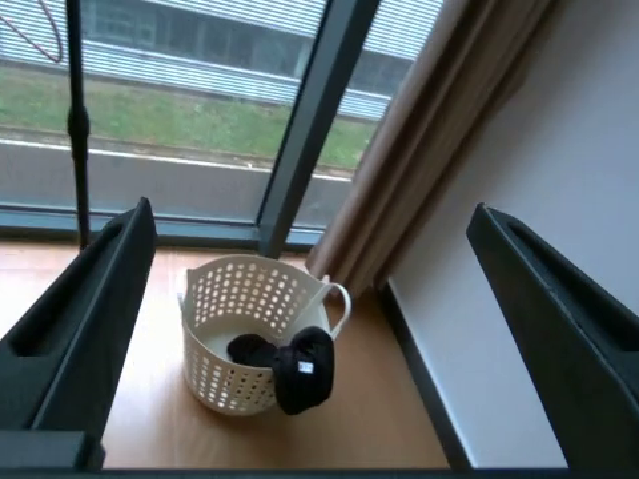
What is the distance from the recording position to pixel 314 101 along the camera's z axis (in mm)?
1328

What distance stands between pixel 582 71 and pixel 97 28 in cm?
117.3

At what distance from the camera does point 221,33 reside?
120.1 centimetres

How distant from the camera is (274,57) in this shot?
4.308ft

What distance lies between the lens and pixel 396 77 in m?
1.40

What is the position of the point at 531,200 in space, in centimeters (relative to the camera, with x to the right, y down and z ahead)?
(49.8, -9.3, 105.8)

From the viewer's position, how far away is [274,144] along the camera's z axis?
1572 millimetres

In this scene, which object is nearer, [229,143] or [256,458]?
[256,458]

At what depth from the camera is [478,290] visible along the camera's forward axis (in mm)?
1194

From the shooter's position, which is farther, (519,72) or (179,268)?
(179,268)

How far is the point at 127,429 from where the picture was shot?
3.451 feet

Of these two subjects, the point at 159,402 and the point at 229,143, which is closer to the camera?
the point at 159,402

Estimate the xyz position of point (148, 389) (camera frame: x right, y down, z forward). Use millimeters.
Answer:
(-473, 414, 1141)

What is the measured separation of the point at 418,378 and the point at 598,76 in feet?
3.17

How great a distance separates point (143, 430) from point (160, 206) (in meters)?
0.83

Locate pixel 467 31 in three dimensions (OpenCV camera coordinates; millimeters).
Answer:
(374, -529, 1120)

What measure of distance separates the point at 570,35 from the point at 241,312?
110.7 cm

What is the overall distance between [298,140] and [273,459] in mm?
960

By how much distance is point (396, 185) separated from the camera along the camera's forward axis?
141.2cm

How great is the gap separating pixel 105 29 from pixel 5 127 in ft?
1.46

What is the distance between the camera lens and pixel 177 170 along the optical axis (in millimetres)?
1520
